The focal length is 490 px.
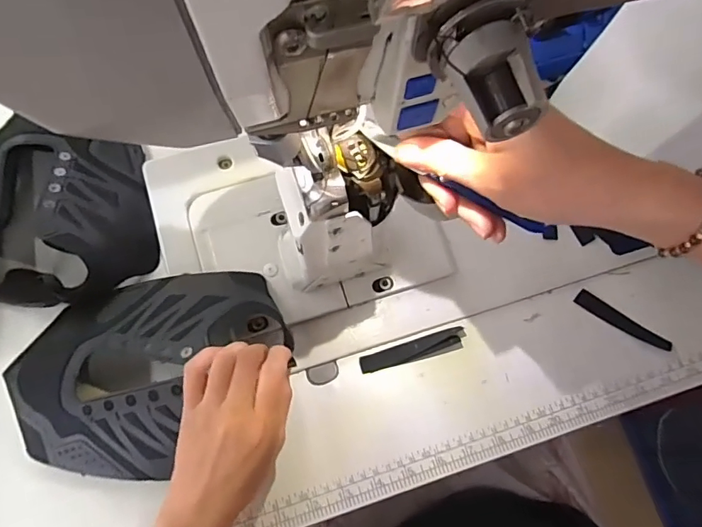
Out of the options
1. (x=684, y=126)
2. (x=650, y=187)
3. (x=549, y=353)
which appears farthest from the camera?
(x=549, y=353)

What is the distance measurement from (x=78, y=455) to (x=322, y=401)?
7.30 inches

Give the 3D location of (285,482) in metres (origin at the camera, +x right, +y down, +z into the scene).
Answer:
(-0.051, 0.172, 0.375)

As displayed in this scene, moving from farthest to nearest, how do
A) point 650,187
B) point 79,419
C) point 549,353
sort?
1. point 549,353
2. point 79,419
3. point 650,187

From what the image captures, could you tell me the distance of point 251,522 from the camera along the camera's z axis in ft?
1.201

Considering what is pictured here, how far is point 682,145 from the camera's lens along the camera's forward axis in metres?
0.337

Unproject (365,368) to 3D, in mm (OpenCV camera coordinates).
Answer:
(13, 90, 408)

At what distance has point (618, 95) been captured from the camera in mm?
375

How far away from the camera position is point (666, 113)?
1.094 feet

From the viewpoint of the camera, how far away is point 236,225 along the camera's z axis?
1.432ft

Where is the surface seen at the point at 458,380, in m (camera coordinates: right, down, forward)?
(0.090, 0.099, 0.401)

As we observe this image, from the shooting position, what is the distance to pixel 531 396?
393mm

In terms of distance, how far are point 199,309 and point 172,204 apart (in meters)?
0.117

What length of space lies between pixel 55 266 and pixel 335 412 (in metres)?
0.282

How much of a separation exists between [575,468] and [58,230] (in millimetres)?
592

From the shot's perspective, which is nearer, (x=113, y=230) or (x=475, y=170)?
(x=475, y=170)

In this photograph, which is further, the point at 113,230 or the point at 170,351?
the point at 113,230

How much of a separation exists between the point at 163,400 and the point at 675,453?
911 millimetres

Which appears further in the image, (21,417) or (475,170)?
(21,417)

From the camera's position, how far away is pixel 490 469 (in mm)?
514

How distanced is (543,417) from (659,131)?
23.4 centimetres

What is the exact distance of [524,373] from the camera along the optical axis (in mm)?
401

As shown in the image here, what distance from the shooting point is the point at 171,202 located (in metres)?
0.447
